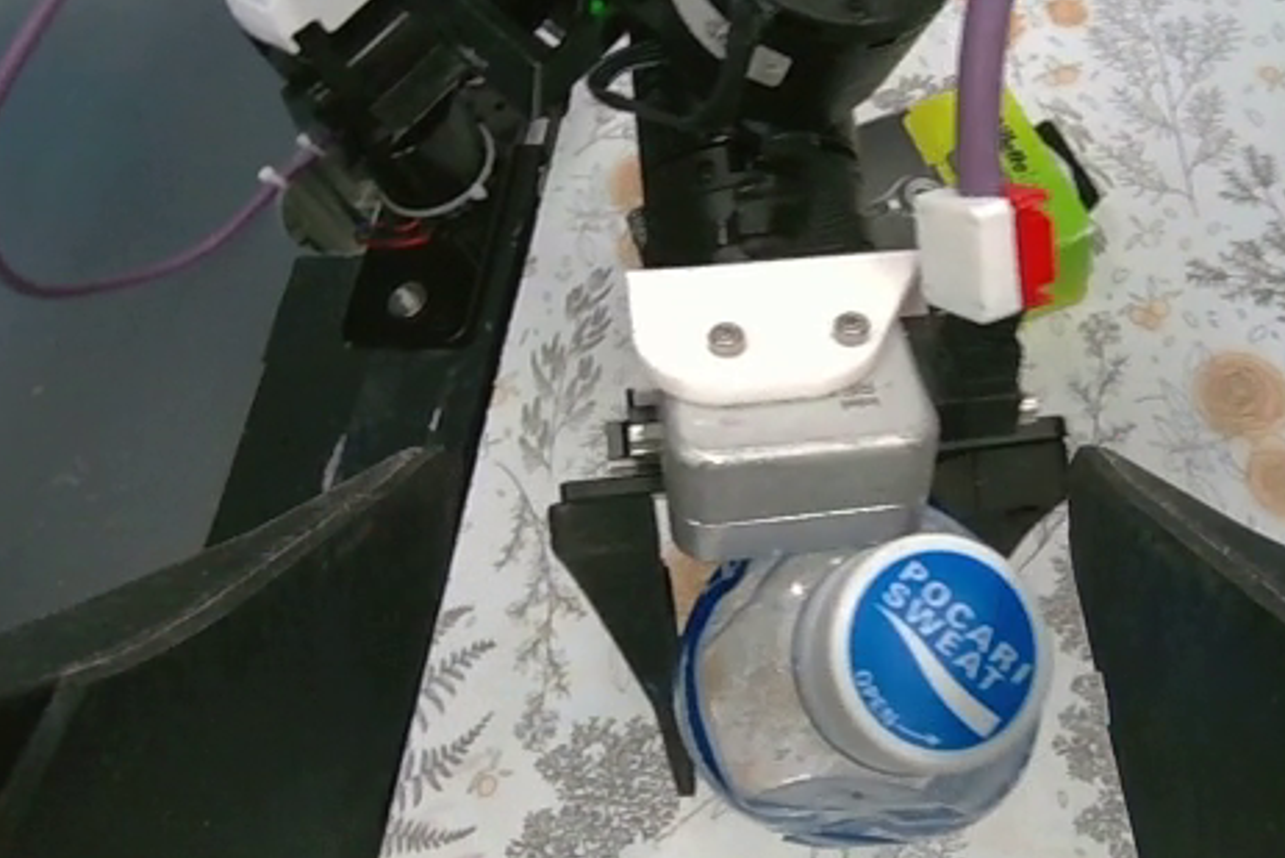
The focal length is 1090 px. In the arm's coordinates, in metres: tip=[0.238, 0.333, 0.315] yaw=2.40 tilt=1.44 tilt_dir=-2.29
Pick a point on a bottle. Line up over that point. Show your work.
Bottle: at (734, 734)
Where the gripper would land: (778, 527)
Gap right in the picture ≈ -0.010 m
Gap up in the picture ≈ -0.026 m
Picture right, in the arm's axes = (cos(yaw), sin(yaw)) = (cos(2.40), sin(2.40)) = (-0.737, 0.675)
Picture up, in the arm's axes = (-sin(yaw), cos(yaw)) = (-0.675, -0.737)
Move = gap right · picture right + gap up · picture up = -0.010 · (-0.737, 0.675) + (-0.026) · (-0.675, -0.737) = (0.025, 0.012) m
Goal = tip + move = (0.238, 0.333) + (0.025, 0.012) = (0.263, 0.345) m
Distance to move = √(0.025² + 0.012²) = 0.028 m
Lined up already (within 0.02 m)? 0.028 ≥ 0.02, so no
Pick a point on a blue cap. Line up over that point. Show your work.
Blue cap: at (925, 659)
Where the gripper would land: (778, 527)
Gap right in the picture ≈ 0.021 m
Gap up in the picture ≈ -0.026 m
Picture right, in the arm's axes = (cos(yaw), sin(yaw)) = (cos(2.40), sin(2.40)) = (-0.737, 0.675)
Picture up, in the arm's axes = (-sin(yaw), cos(yaw)) = (-0.675, -0.737)
Move = gap right · picture right + gap up · picture up = 0.021 · (-0.737, 0.675) + (-0.026) · (-0.675, -0.737) = (0.002, 0.033) m
Goal = tip + move = (0.238, 0.333) + (0.002, 0.033) = (0.240, 0.366) m
Distance to move = √(0.002² + 0.033²) = 0.033 m
Lined up already (within 0.02 m)? 0.033 ≥ 0.02, so no
